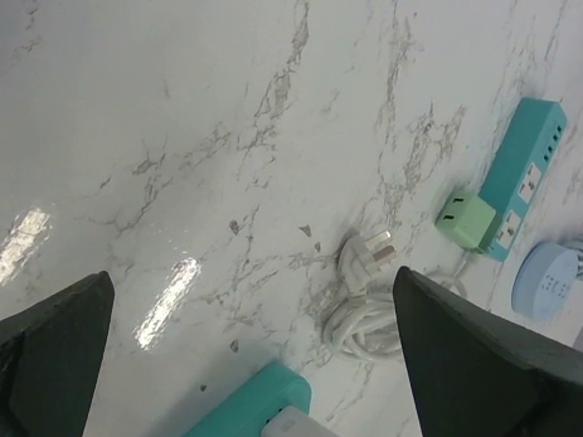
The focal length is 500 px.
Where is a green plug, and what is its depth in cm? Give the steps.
Position in the image: (466, 218)
Edge pixels: (443, 207), (487, 231)
Size in the image = √((487 − 443)² + (231 − 207)²) = 50 px
Actual size ≈ 4.3 cm
Distance from the camera = focal length × actual size / size in the image = 500 × 4.3 / 50 = 43.0 cm
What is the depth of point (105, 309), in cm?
14.3
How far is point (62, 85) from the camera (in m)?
0.21
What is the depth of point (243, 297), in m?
0.32
